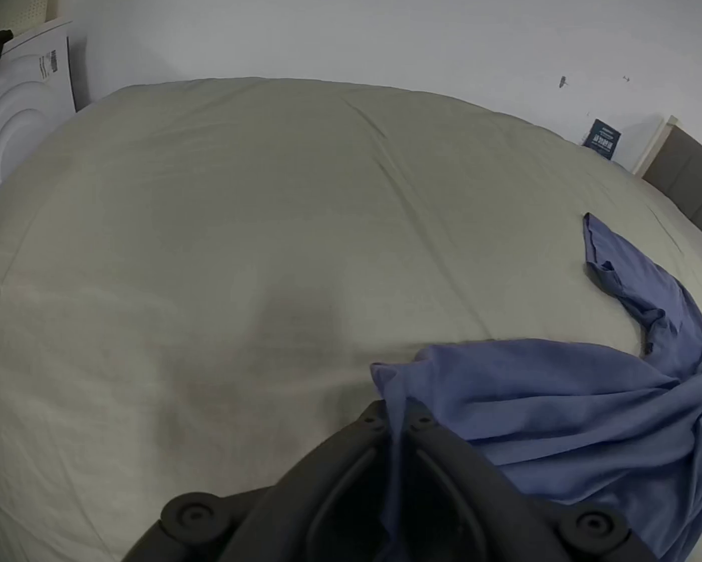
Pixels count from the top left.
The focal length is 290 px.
<question>What's the distance between point [593, 113] and point [213, 332], in cm? Roughly is fine.</question>
<answer>~124 cm</answer>
<question>what depth is point [593, 113] at
I need it in cm. Roughly is fine.</question>
<answer>~65 cm</answer>
<question>From where this photo was taken, how far away is point [580, 140], in cm? Roughly is fine.</question>
<answer>~74 cm</answer>
<question>Point [155, 350] closer than point [372, 229]? Yes or no?</question>
<answer>Yes</answer>
<question>Would you say point [283, 289] sits under 40 cm away from the camera? Yes or no?</question>
<answer>Yes</answer>
